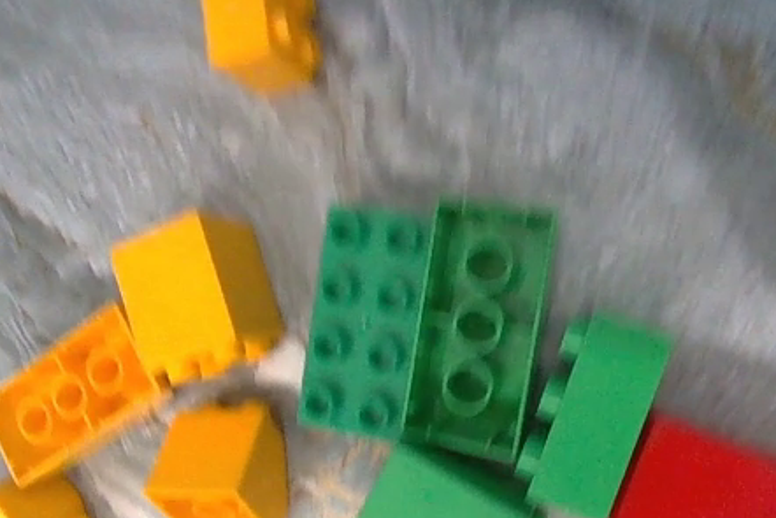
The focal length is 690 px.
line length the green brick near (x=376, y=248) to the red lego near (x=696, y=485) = 3.9 inches
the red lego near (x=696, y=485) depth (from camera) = 6.1 inches
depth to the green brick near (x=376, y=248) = 7.4 inches
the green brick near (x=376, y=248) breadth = 1.2 inches
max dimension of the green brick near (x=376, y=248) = 2.5 inches
